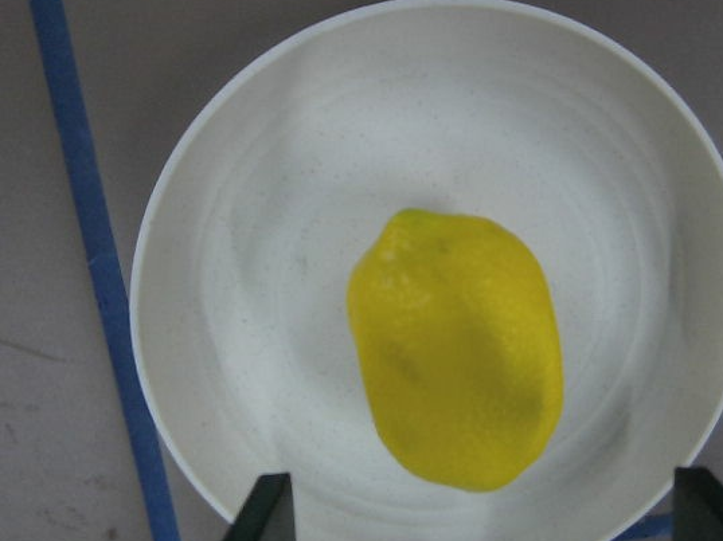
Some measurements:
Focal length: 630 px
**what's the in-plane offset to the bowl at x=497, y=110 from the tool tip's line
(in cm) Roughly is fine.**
right 1 centimetre / up 10 centimetres

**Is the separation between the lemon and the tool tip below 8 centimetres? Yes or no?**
yes

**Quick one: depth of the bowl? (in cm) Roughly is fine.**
21 centimetres

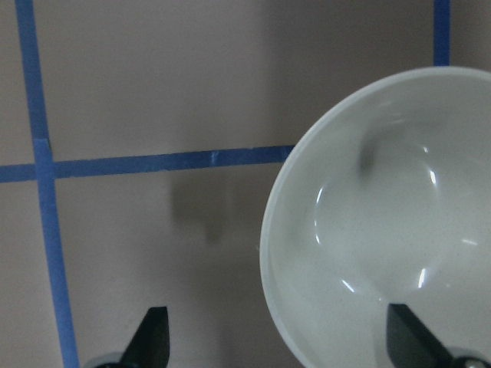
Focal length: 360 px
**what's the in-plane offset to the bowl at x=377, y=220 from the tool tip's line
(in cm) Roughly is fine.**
right 6 centimetres / up 3 centimetres

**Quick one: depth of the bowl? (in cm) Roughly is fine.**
21 centimetres

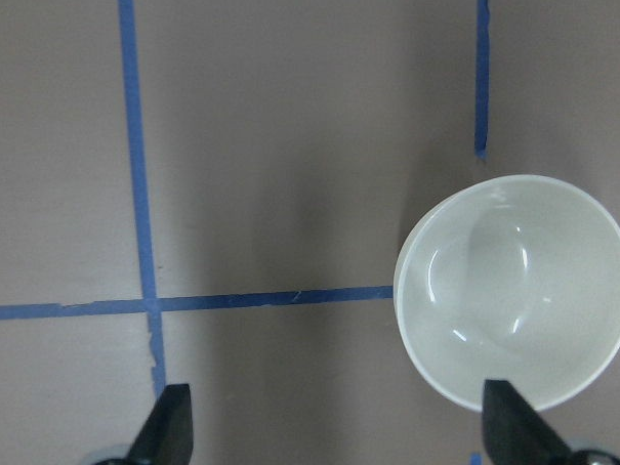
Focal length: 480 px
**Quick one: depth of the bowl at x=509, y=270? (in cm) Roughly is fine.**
35 centimetres

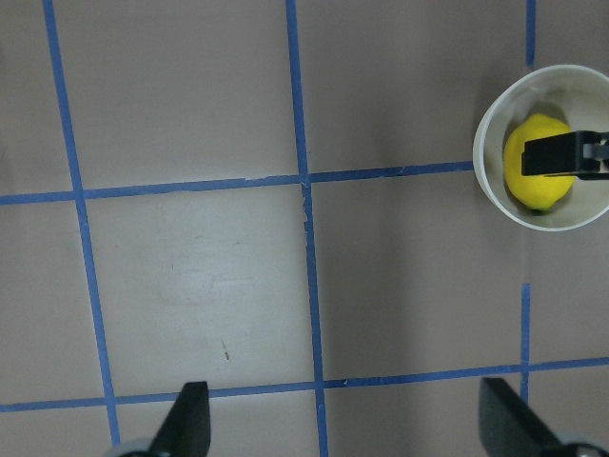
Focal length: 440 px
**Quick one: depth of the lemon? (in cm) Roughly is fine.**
42 centimetres

